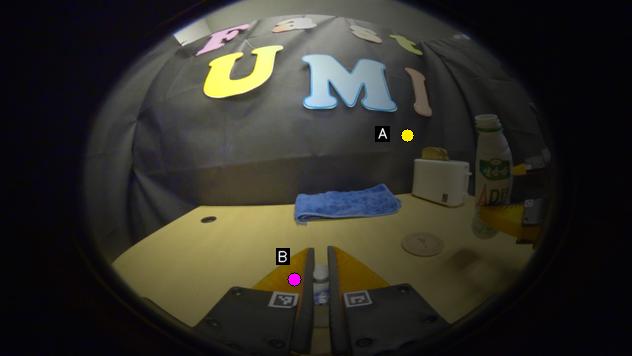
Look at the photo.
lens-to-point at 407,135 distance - 579 mm.
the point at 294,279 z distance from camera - 84 mm.
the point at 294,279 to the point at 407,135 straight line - 710 mm.
